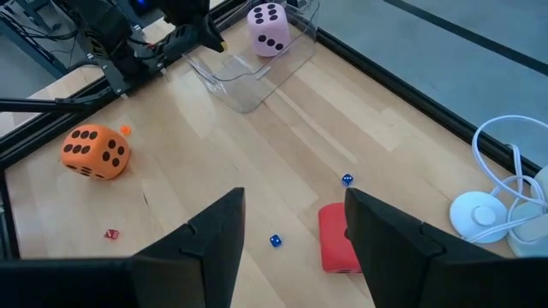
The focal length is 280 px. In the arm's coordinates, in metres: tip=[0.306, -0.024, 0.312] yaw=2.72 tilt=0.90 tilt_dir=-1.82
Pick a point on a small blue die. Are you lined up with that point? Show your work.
Small blue die: pixel (275, 239)
Going straight down, the gripper lands at: (326, 280)
Gap right in the image ≈ -0.071 m
Gap up in the image ≈ 0.057 m
Image right, in the arm's axes = (cos(yaw), sin(yaw)) = (cos(2.72), sin(2.72)) = (-0.912, 0.409)
Image up, in the arm's axes = (-sin(yaw), cos(yaw)) = (-0.409, -0.912)
Move = gap right × image right + gap up × image up = -0.071 × (-0.912, 0.409) + 0.057 × (-0.409, -0.912) = (0.041, -0.081) m
New position = tip + move = (0.306, -0.024) + (0.041, -0.081) = (0.347, -0.105) m
Distance to move = √(0.041² + (-0.081)²) = 0.091 m
Lined up (within 0.02 m)? 0.091 ≥ 0.02, so no
